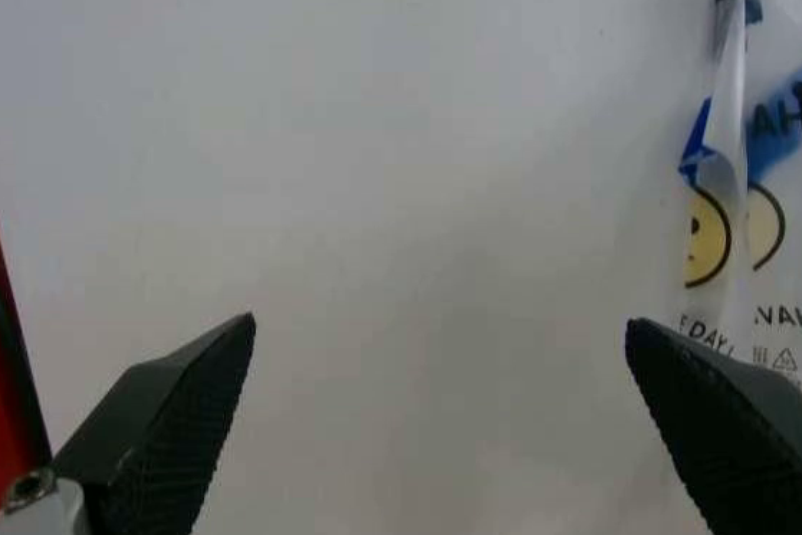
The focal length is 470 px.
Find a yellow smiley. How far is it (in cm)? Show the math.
Position in the image: (709, 245)
Opposite edges: (691, 237), (731, 241)
Span in the image = √((731 - 691)² + (241 - 237)²) = 40 px
Actual span ≈ 4.2 cm
Depth = focal length × actual span / span in the image = 470 × 4.2 / 40 = 49.4 cm
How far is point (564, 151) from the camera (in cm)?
47.6
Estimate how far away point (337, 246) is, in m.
0.510
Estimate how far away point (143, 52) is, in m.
0.473
